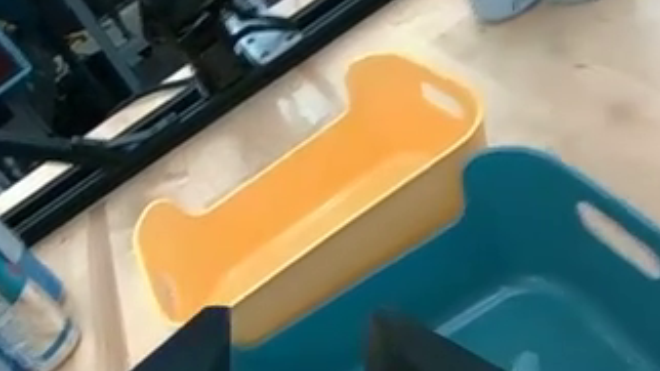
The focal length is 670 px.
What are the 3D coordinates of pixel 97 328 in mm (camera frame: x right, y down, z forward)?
(-182, 112, 495)

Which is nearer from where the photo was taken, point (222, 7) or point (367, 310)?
point (367, 310)

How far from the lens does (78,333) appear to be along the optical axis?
0.497m

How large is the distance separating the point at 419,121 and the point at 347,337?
0.166 metres

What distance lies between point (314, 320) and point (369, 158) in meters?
0.170

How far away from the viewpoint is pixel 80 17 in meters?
2.814

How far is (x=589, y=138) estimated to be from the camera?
418 millimetres

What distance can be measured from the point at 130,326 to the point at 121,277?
69 millimetres

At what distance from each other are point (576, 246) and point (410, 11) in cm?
39.3

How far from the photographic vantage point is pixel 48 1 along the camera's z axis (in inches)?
109.72

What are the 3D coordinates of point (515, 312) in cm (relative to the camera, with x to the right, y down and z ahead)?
(9.0, 6.3, 34.1)

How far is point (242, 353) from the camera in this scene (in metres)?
0.332

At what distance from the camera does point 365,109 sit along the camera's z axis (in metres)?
0.462

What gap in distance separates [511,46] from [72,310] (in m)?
0.408

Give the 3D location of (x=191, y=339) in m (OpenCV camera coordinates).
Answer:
(-0.019, 0.021, 0.086)

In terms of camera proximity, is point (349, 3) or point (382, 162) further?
point (349, 3)

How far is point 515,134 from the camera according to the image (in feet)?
1.481

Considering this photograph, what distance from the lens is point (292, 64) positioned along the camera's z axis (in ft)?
2.220

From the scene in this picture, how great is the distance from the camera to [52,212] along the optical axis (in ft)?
2.155

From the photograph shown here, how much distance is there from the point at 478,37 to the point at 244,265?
266 millimetres

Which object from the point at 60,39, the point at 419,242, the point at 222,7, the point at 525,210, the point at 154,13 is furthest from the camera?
the point at 60,39

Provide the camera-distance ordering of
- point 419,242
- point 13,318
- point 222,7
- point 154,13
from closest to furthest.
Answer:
point 419,242 < point 13,318 < point 154,13 < point 222,7

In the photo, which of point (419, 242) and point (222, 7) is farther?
point (222, 7)
